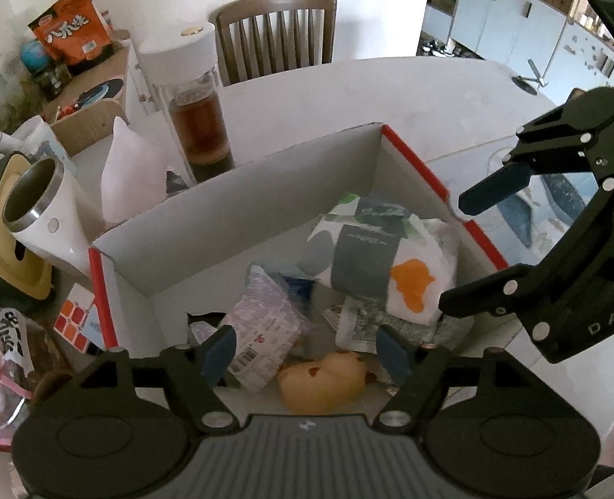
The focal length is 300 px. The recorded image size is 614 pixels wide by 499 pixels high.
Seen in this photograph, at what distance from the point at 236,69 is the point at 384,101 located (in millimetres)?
697

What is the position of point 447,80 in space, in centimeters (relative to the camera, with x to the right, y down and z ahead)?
(30.3, -37.5, 53.1)

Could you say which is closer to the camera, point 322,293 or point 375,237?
point 375,237

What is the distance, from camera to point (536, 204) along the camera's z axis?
35.5cm

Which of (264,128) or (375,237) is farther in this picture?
(264,128)

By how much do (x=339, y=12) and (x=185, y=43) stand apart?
1088 millimetres

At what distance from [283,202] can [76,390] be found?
0.248 m

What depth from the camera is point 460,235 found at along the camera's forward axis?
224mm

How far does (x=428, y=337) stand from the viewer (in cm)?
22.1

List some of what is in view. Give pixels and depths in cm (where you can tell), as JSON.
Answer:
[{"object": "yellow plush toy", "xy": [323, 383], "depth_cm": 21.0}, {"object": "printed tissue pack", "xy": [390, 255], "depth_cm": 19.5}, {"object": "wrapped snack packet", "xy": [261, 333], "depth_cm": 21.5}, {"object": "tea bottle", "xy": [197, 110], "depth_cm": 25.2}, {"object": "steel-rimmed white tumbler", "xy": [40, 207]}, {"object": "wooden chair", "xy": [275, 34], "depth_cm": 86.7}]

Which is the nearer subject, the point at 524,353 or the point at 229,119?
the point at 524,353

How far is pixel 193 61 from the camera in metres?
0.202

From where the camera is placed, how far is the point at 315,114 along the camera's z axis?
436 mm

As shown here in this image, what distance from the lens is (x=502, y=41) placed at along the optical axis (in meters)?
1.502

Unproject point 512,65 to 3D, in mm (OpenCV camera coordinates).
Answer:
(1540, -1418, 1555)

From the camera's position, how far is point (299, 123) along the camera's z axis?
0.421m

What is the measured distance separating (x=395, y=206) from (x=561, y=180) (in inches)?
18.06

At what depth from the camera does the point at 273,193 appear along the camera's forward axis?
0.891ft
